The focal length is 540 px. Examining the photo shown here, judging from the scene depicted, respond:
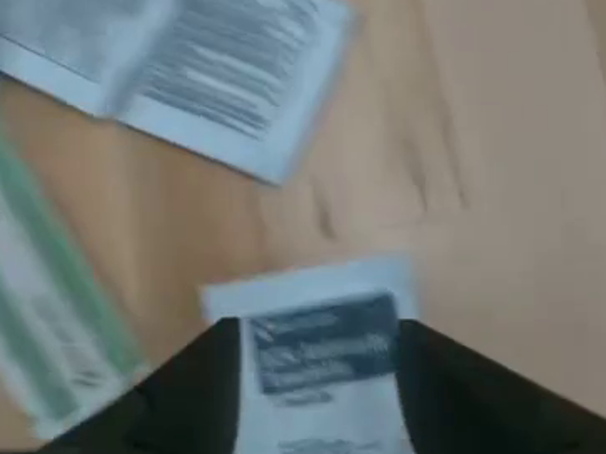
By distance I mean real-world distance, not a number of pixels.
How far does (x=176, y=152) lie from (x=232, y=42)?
35 millimetres

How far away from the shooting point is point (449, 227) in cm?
15.0

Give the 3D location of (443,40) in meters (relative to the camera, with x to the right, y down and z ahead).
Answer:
(0.039, -0.052, 0.158)

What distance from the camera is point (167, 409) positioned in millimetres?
67

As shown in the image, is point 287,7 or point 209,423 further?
point 287,7

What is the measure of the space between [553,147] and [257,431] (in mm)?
111

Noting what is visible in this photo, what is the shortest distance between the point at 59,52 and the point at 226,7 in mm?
48

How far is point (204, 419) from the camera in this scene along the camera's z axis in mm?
71

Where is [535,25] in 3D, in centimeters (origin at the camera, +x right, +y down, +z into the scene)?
(6.5, -5.7, 16.0)

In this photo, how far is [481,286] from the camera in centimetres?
14.7

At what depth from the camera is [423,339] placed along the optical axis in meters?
0.096

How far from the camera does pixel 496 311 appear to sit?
147 millimetres

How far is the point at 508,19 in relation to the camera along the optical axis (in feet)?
0.525

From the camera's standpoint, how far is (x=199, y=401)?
0.070 meters

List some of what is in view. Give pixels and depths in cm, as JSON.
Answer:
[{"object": "dark blue label", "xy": [318, 378], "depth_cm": 14.1}, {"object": "long green-striped packet", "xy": [9, 281], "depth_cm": 14.0}]

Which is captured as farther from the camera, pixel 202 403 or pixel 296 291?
pixel 296 291

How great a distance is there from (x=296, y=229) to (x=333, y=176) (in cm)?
1.8
